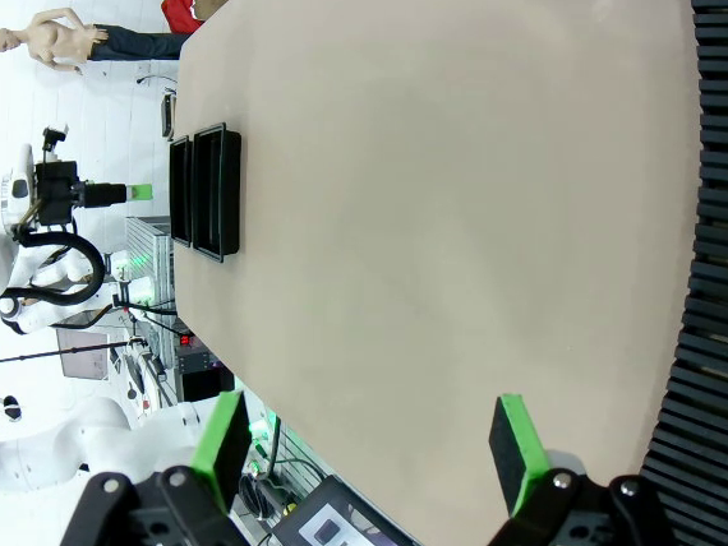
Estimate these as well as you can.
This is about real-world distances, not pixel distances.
The point at (640, 83) and the point at (697, 237) sit about 8.7 cm from each other.
The distance from the camera to the point at (640, 83) is 19.0 cm.
The point at (697, 237) has a depth from the camera of 16.0 cm.
Going straight from the point at (400, 92) to the point at (208, 246) covers 46.4 cm.
Looking at the point at (208, 246) and the point at (266, 22), the one further back is the point at (208, 246).
Measured in 3D, the distance from the point at (161, 209) to the point at (83, 75) is 121.6 cm.
The camera depth at the point at (161, 209) is 321.9 cm.
Of the point at (400, 92) and the point at (83, 75), the camera is farther from the point at (83, 75).
